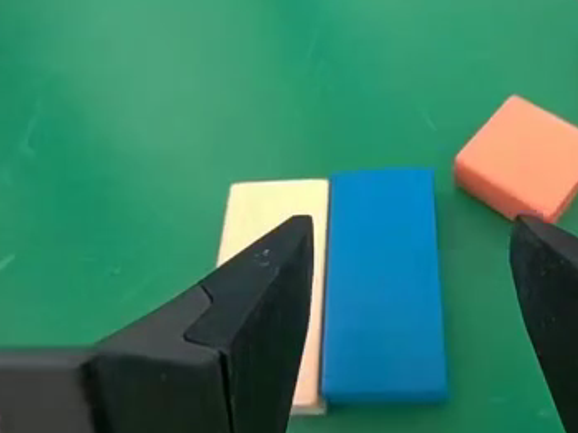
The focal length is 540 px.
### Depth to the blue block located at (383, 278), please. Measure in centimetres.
13.2 cm

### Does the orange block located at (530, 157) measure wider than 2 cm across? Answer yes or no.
Yes

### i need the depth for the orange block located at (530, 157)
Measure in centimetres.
14.6 cm

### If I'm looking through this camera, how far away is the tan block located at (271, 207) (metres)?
0.147 m

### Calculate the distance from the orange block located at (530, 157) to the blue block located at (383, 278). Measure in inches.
2.1 in

